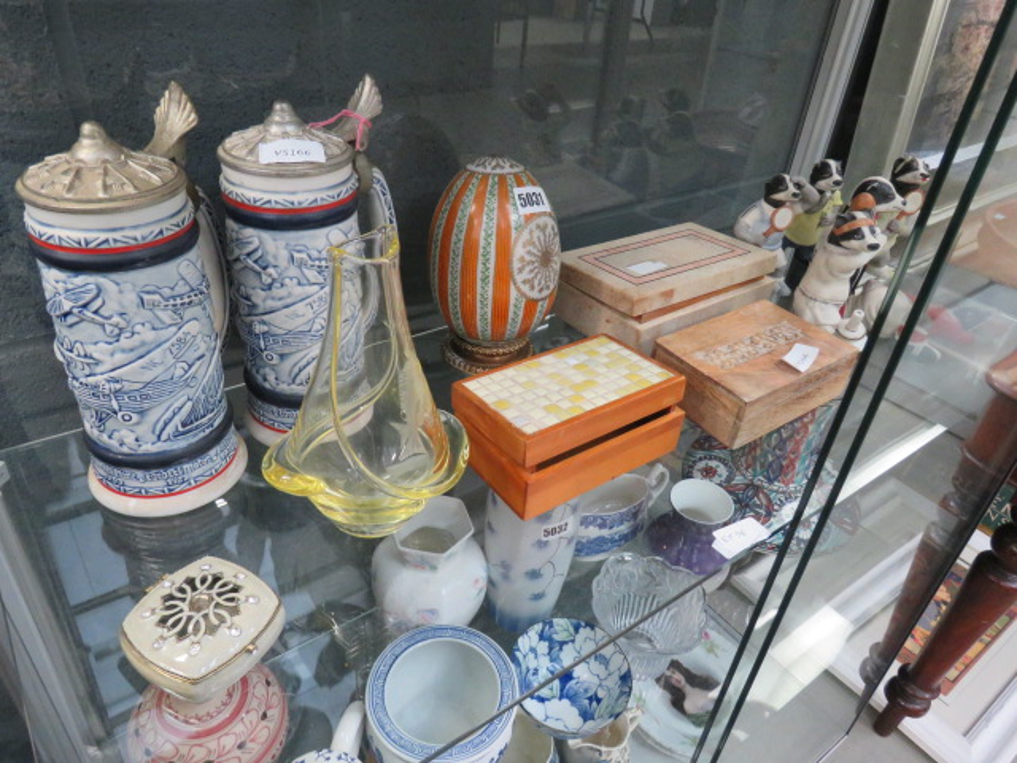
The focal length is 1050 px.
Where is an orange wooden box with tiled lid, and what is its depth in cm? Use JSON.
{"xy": [568, 420], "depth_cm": 61.2}
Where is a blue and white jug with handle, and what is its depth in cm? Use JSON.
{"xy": [137, 313], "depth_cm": 54.8}
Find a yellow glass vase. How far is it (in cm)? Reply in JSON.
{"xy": [367, 407], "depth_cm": 61.0}
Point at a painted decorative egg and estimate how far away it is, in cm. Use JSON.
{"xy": [493, 263], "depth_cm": 68.6}
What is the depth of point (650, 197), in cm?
93.2
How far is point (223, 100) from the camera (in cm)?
65.0
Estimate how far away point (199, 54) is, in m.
0.63
